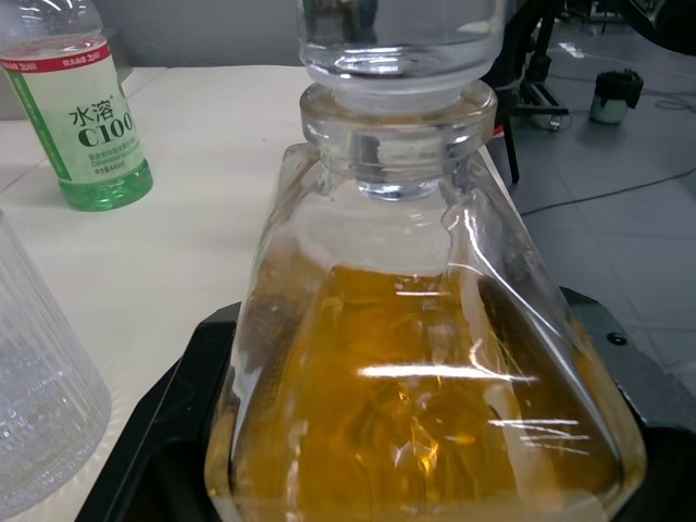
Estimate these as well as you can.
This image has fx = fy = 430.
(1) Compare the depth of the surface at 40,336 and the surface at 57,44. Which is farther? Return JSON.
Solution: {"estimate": "surface at 57,44"}
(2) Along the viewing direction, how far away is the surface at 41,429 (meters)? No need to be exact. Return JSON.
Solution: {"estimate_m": 0.14}
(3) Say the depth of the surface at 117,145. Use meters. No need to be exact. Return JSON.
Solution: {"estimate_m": 0.29}
